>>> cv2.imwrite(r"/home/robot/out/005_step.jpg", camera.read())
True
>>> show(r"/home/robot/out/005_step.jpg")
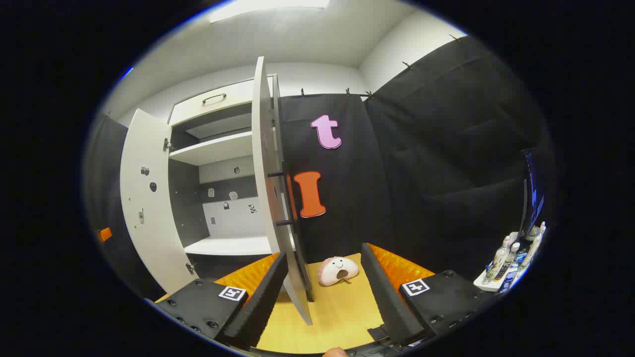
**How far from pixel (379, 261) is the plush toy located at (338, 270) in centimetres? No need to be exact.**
73

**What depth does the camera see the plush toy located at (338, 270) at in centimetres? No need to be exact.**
69

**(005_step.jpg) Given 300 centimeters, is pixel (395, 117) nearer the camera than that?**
Yes.

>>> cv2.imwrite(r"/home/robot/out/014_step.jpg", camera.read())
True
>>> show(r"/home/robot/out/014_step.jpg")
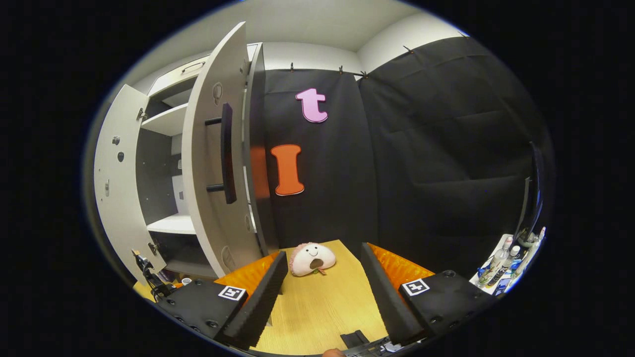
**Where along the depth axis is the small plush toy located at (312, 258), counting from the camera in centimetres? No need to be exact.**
63

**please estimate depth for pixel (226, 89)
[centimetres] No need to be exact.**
25

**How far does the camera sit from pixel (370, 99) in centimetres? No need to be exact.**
106

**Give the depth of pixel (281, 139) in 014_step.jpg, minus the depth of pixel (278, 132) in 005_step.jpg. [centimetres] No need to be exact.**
38

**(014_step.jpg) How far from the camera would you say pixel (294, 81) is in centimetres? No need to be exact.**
96

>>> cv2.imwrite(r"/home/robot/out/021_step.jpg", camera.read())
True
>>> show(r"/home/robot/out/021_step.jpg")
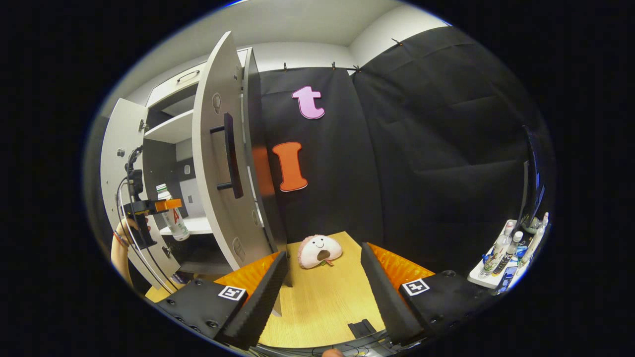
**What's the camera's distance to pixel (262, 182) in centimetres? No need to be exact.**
53

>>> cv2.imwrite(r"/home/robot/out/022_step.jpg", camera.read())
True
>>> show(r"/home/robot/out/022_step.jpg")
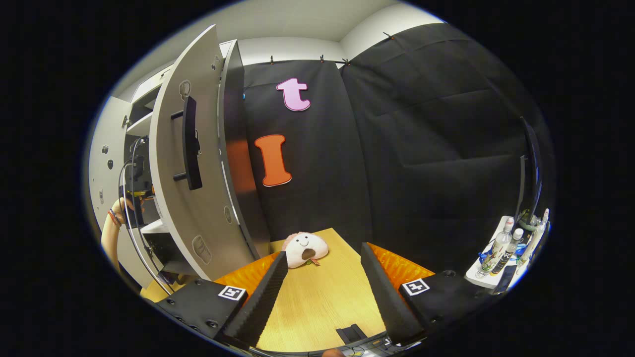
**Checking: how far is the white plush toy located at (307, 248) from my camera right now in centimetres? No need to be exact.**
64

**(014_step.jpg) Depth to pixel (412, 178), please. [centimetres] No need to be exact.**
84

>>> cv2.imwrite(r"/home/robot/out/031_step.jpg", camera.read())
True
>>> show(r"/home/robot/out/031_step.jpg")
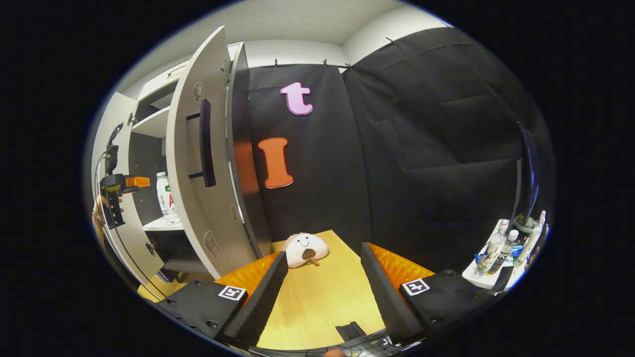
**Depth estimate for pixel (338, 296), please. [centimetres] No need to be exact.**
42

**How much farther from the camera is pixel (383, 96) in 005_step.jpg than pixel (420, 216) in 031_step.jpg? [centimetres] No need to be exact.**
36

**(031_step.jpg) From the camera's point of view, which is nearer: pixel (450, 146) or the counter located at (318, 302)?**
counter located at (318, 302)

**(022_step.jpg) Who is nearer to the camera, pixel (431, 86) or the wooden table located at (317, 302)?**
wooden table located at (317, 302)

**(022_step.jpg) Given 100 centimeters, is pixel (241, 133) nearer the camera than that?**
Yes.

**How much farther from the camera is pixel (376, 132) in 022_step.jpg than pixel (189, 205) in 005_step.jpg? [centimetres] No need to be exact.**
40

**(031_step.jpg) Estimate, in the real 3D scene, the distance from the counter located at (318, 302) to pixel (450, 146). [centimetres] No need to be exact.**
100

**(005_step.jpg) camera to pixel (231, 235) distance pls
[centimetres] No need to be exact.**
69

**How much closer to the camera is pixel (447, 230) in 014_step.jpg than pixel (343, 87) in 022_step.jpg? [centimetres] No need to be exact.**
38

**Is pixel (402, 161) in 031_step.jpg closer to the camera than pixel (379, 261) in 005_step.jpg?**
No.

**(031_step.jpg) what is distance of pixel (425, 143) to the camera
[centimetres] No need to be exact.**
72

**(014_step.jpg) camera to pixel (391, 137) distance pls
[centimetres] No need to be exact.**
95

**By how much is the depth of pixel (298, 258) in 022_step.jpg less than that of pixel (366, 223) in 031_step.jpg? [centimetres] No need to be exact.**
49

